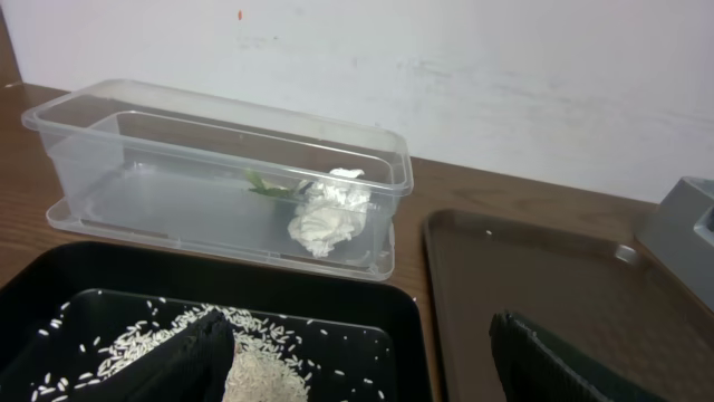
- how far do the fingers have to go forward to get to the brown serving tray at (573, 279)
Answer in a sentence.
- The forward distance from the fingertips along the tool axis to the brown serving tray at (573, 279) is 0.258 metres.
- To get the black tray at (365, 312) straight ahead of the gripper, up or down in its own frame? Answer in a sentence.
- For pointing at the black tray at (365, 312), the required vertical shift in the gripper's frame is down.
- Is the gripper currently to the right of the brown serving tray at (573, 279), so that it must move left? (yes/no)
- No.
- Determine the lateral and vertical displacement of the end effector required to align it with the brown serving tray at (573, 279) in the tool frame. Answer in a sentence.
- In the gripper's frame, pointing the fingers straight at the brown serving tray at (573, 279) calls for a shift of 0.244 metres to the right and 0.187 metres down.
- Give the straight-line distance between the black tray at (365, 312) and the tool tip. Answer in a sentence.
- The Euclidean distance from the gripper fingertips to the black tray at (365, 312) is 0.207 metres.
